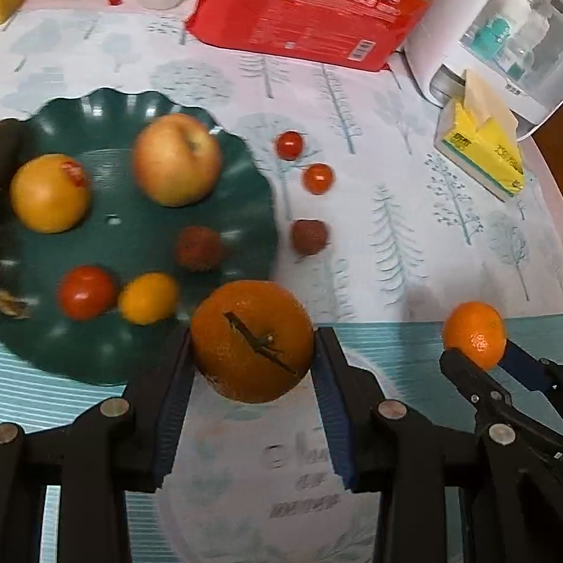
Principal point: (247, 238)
What is the position of the apple in centimetres, measured from the camera along the axes x right, y down, z forward?

(-4.6, -5.9, 23.8)

Determine the vector, in centimetres, from the camera's origin to the yellow tissue pack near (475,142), with components along x right, y down, z forward.

(28.5, -12.7, 39.6)

